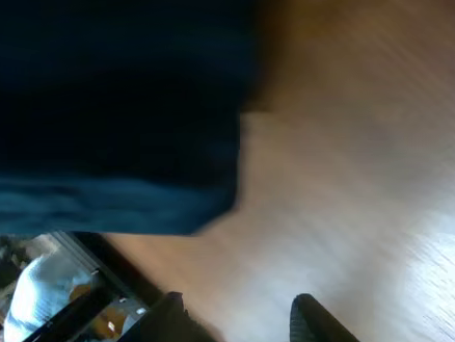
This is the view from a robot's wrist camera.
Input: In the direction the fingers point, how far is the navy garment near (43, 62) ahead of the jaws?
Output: Approx. 4 centimetres
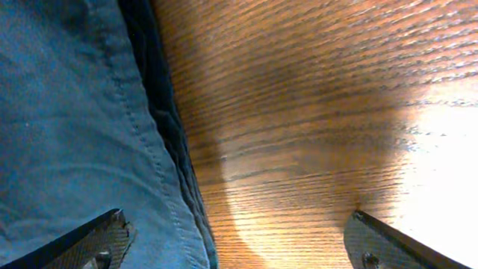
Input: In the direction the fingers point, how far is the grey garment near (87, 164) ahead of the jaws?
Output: Approx. 5 centimetres
